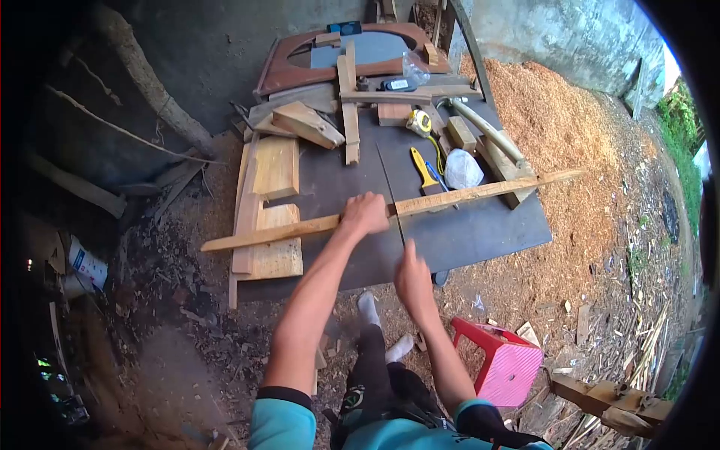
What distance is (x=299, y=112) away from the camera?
0.513 metres

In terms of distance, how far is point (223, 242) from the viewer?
42.5 cm

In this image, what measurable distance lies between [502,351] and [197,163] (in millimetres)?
2117

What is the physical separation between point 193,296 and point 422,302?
5.166 feet

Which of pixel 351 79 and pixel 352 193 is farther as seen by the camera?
pixel 351 79

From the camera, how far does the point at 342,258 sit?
32.6cm

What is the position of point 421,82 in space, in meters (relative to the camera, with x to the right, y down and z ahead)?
(0.186, -0.491, 0.623)

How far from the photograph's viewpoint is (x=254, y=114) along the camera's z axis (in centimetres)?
64.6

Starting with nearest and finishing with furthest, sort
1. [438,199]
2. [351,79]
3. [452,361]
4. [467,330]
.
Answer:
1. [452,361]
2. [438,199]
3. [351,79]
4. [467,330]

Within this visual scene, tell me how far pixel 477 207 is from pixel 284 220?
44.2cm

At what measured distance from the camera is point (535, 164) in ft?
4.191

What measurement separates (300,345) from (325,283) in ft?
0.292

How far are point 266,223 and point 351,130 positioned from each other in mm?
312

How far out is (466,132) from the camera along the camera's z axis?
49.1 centimetres

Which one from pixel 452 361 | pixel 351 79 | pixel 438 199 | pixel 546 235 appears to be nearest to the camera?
pixel 452 361

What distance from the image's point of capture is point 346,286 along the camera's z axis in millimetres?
451

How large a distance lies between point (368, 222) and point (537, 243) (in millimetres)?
446

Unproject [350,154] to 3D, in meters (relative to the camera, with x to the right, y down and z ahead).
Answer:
(-0.033, -0.189, 0.535)

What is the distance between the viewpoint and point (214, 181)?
131.6cm

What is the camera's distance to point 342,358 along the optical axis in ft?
3.680

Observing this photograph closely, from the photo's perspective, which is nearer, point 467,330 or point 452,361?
point 452,361

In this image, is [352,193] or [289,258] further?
[352,193]

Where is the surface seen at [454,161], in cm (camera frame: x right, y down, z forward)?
(21.9, -17.2, 51.3)
